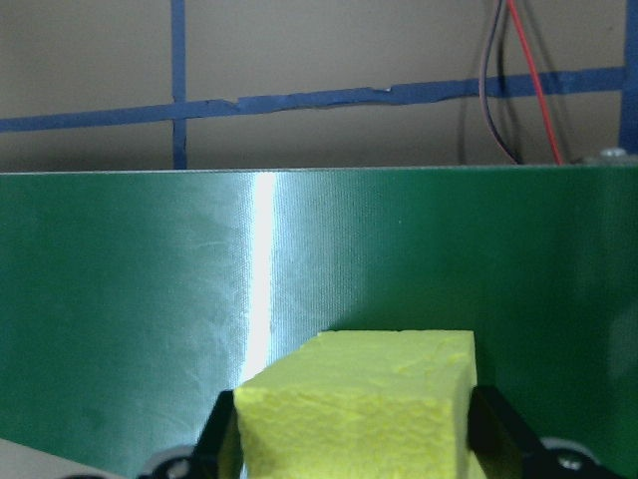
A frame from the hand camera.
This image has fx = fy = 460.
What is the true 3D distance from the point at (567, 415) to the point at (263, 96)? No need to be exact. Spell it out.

twenty-one centimetres

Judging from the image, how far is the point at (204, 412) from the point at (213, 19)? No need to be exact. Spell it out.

twenty-two centimetres

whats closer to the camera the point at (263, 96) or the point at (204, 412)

the point at (204, 412)

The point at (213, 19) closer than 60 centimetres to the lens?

yes

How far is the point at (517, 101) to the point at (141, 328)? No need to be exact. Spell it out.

twenty-one centimetres

